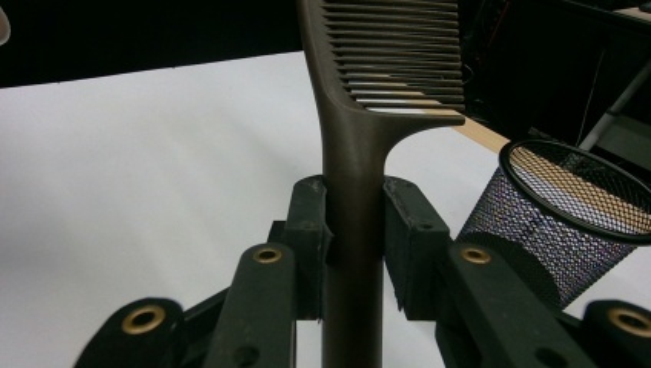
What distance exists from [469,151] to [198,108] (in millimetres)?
316

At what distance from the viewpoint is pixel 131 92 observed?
0.379 m

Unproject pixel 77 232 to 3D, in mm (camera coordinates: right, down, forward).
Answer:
(-170, 34, 228)

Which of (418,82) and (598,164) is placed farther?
(598,164)

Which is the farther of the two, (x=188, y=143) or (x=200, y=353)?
(x=188, y=143)

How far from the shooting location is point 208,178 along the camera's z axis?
290mm

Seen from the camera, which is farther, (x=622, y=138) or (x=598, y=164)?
(x=622, y=138)

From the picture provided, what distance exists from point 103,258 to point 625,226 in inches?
12.62

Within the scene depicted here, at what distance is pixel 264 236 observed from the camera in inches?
9.85

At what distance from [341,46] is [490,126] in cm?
192.1

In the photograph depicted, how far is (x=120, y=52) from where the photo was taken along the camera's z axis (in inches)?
27.99

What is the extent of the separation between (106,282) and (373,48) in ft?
0.689

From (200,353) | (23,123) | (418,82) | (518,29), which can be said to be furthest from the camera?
(518,29)

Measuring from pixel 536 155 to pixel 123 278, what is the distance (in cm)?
28.1

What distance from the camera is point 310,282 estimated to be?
72 mm

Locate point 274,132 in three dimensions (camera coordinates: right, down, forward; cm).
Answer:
(-5.5, -5.5, 36.1)

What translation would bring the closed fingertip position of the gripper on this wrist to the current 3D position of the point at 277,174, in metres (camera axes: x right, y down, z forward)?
(-0.053, -0.015, 0.197)

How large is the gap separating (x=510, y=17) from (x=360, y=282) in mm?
2017

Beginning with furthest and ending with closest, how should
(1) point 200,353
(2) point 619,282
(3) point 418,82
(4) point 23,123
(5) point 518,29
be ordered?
(5) point 518,29, (4) point 23,123, (2) point 619,282, (3) point 418,82, (1) point 200,353

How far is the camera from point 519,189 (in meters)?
0.179

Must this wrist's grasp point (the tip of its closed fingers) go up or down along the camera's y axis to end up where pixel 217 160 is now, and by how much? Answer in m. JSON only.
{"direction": "up", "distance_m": 0.028}

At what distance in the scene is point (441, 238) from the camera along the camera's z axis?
70 millimetres

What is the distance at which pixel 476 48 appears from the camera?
188.9cm

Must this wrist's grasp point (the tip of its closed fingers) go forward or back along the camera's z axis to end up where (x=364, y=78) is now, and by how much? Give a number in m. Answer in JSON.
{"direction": "back", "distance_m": 0.022}

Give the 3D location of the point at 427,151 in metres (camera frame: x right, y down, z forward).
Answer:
(0.117, -0.037, 0.380)

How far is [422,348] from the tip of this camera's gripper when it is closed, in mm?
140

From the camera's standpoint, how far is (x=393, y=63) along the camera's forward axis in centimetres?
9.3
